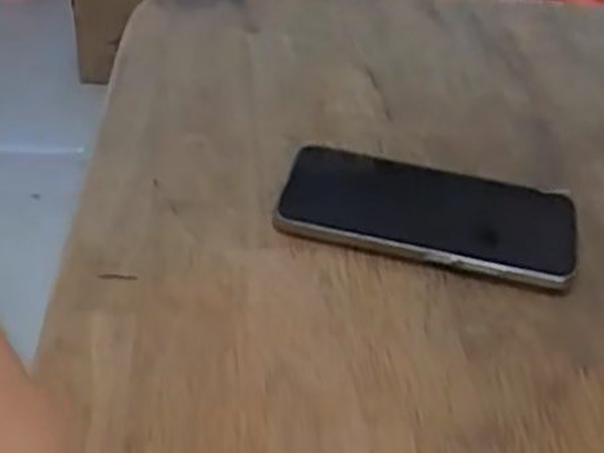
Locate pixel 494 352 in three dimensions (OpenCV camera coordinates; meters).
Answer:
(0.093, 0.061, 0.407)

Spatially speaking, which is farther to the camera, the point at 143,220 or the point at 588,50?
the point at 588,50

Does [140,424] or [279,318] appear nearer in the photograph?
[140,424]

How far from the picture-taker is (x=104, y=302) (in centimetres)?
40.5

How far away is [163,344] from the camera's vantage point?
0.38 metres

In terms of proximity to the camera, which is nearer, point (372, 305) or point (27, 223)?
point (372, 305)

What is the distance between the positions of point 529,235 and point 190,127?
21.7 centimetres

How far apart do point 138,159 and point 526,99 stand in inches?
11.13

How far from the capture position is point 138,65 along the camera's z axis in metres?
0.56

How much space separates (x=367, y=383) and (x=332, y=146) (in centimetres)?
18.1

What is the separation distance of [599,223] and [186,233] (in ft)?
0.78

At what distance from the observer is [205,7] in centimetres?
64.4

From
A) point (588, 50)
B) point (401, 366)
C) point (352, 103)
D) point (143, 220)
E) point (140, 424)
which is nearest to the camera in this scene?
point (140, 424)

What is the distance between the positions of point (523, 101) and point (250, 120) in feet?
0.65

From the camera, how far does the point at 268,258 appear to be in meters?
0.44

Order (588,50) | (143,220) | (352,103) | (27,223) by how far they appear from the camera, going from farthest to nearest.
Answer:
(27,223) → (588,50) → (352,103) → (143,220)

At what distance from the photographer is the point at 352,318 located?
0.41m

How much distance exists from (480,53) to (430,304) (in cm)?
28.9

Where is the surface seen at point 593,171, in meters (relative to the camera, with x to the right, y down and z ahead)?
(0.184, -0.034, 0.533)

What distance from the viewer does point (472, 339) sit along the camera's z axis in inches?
16.22

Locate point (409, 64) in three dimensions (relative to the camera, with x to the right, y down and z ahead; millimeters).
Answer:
(78, -119, 616)

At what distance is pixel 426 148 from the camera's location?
53.1cm

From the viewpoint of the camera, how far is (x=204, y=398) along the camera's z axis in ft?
1.21
